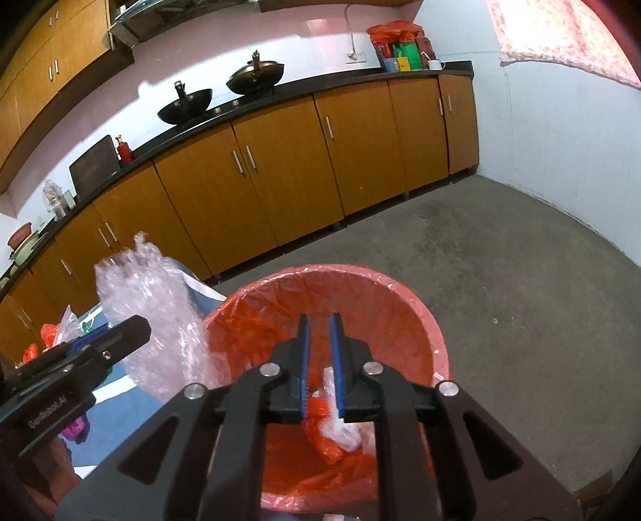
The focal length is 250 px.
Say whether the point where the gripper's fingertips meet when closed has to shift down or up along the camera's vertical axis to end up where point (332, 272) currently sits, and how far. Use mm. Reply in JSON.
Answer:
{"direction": "up", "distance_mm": 23}

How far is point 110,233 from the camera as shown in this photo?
2.789 feet

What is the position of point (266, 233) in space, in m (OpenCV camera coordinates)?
(-0.258, -0.134, 1.175)

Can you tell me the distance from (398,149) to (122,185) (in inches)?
54.25

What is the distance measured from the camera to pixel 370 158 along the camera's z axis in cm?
115.9

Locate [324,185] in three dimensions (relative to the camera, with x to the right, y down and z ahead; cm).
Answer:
(2.6, -36.8, 115.5)

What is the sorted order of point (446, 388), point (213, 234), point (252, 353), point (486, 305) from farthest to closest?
point (213, 234), point (486, 305), point (252, 353), point (446, 388)

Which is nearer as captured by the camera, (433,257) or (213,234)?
(433,257)

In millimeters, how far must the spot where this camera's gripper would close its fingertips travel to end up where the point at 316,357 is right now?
280

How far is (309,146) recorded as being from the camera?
1028 millimetres

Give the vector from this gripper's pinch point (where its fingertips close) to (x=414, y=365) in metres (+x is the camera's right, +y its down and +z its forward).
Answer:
(0.097, 0.072, 0.096)

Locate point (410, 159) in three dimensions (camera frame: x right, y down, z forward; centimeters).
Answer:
(51.5, -57.4, 123.4)

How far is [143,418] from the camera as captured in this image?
0.573 ft

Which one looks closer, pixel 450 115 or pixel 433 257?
pixel 433 257

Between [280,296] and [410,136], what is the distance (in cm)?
123.5

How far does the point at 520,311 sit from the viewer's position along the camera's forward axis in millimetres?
626

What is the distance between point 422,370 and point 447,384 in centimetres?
15.9

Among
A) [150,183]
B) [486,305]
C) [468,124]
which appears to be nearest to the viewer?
[486,305]

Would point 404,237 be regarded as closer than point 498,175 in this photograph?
Yes

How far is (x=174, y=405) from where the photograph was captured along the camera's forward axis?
0.052 metres

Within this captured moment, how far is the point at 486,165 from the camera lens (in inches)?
53.74

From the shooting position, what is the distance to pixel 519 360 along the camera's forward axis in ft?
1.664

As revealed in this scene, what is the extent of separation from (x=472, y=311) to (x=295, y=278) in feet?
2.276

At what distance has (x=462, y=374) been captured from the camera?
21.97 inches

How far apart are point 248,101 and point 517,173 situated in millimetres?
1669

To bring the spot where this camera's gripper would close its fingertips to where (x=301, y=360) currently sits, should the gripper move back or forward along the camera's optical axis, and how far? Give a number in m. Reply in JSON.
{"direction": "back", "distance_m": 0.047}

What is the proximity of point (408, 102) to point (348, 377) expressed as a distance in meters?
1.392
